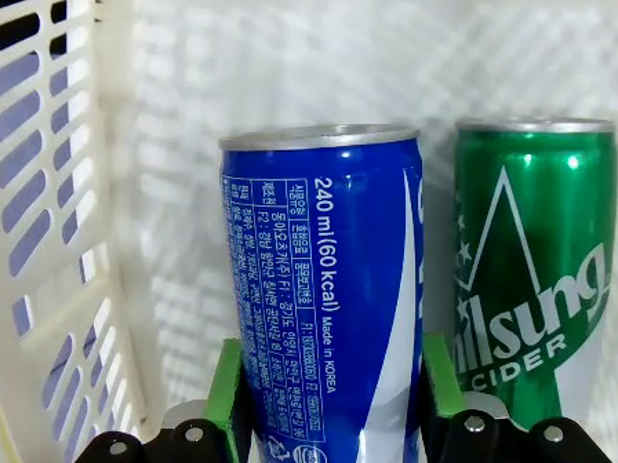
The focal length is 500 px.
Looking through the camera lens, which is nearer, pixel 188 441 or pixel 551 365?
pixel 188 441

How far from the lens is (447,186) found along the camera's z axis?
171 millimetres

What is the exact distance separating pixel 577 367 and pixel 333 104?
11.7 centimetres

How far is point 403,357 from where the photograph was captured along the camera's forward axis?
0.118 meters

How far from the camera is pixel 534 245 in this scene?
0.423 ft

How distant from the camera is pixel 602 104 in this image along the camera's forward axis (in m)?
0.161

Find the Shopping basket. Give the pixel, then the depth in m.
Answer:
(20, 166), 0.117 m

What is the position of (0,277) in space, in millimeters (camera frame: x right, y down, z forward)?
(-76, 11, 107)

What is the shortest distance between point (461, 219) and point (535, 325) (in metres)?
0.040

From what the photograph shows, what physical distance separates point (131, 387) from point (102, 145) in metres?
0.094

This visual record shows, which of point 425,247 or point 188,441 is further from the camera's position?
point 425,247

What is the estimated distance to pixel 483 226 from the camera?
0.139m

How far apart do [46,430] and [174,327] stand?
0.246 ft

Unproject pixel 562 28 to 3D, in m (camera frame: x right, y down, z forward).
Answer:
(0.091, -0.074, 0.155)

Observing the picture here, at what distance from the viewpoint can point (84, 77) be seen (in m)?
0.153

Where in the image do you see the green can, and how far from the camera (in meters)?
(534, 262), 0.130 meters

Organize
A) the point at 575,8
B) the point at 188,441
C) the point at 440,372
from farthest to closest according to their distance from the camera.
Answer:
1. the point at 575,8
2. the point at 440,372
3. the point at 188,441

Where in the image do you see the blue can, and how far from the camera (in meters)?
(323, 303), 0.112 meters

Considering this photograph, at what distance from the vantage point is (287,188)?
0.354ft

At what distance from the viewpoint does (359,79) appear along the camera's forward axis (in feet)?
0.537
